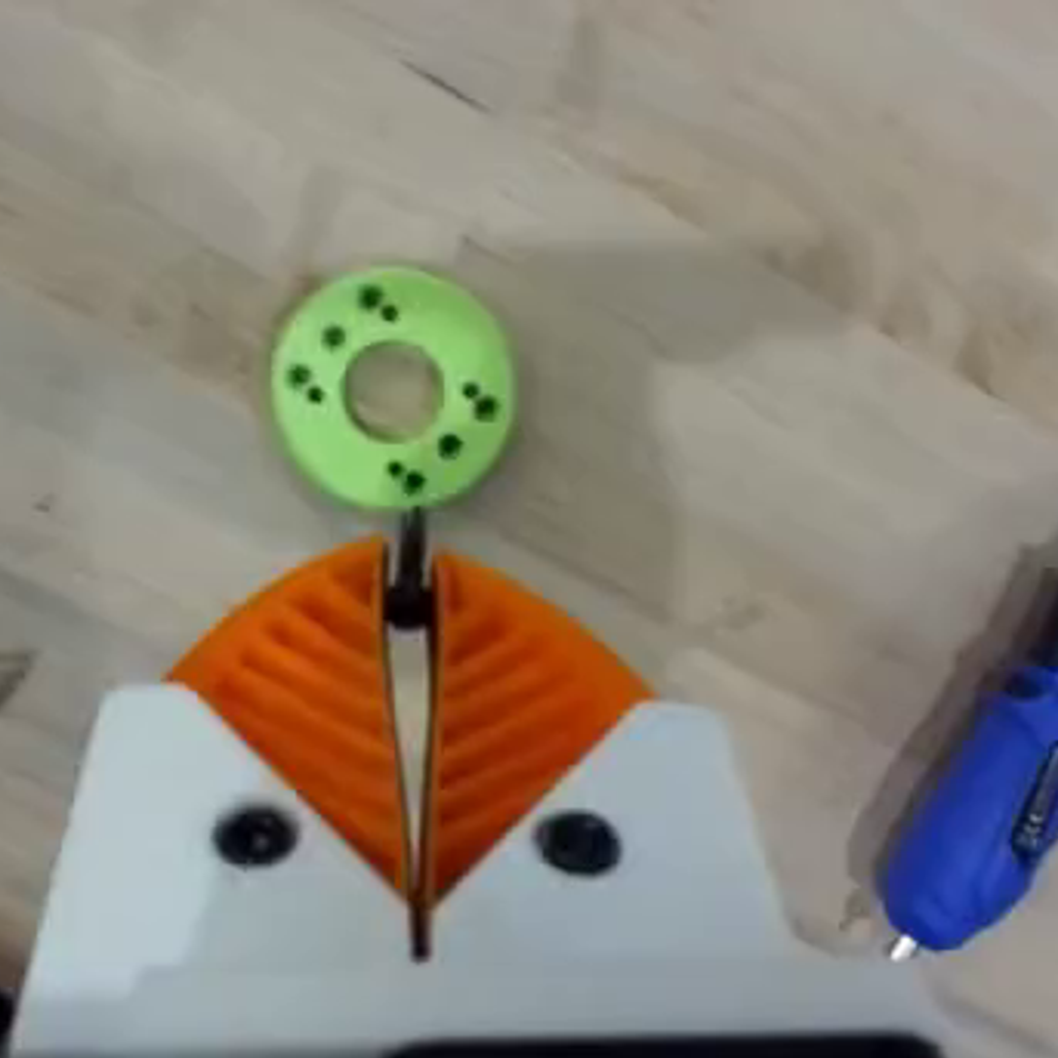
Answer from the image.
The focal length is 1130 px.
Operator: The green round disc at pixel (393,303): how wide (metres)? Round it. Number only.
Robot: 0.09
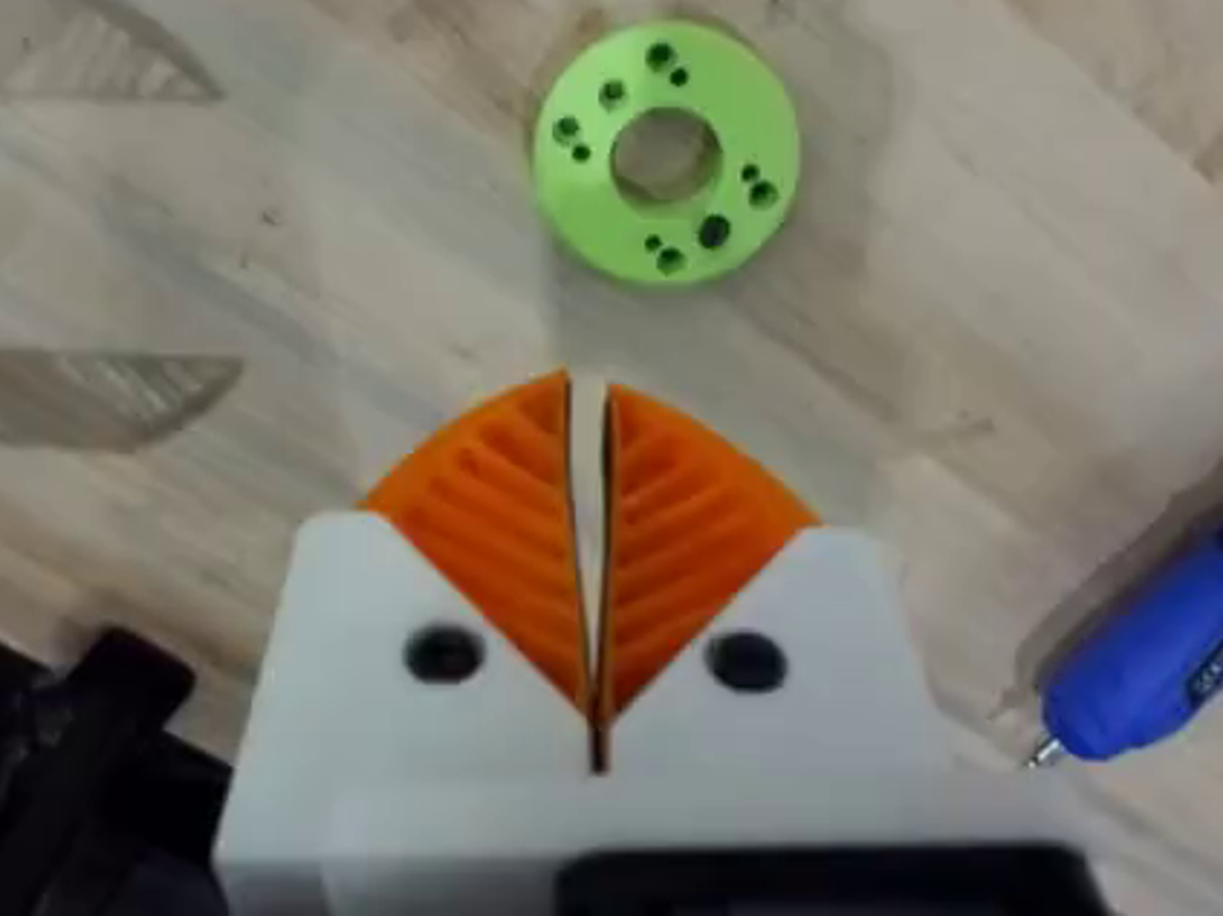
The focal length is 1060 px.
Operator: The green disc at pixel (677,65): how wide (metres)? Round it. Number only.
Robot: 0.09
